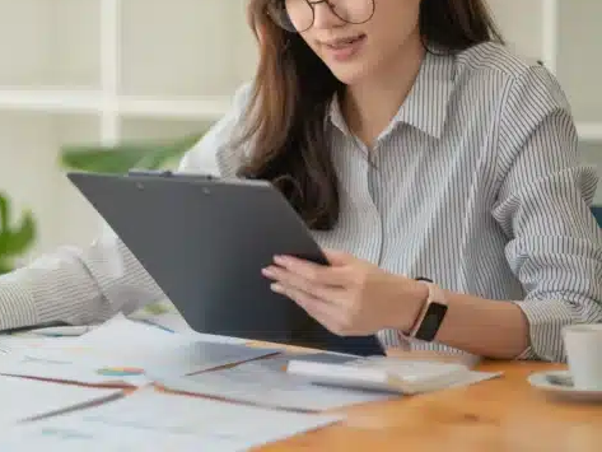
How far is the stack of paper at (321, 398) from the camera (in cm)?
253.8
